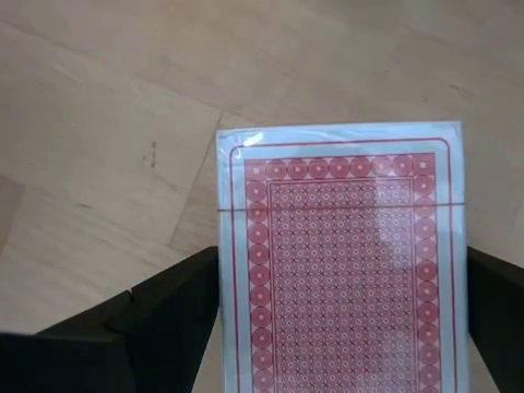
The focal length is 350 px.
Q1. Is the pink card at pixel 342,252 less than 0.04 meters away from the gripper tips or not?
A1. yep

